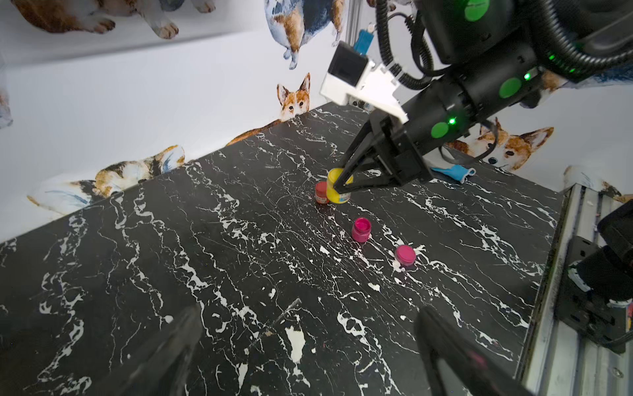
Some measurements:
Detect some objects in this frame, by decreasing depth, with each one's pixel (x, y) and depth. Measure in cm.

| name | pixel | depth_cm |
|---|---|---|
| blue plastic object | [458, 172] | 54.0 |
| pink paint jar | [361, 230] | 39.9 |
| pink jar lid | [405, 255] | 38.8 |

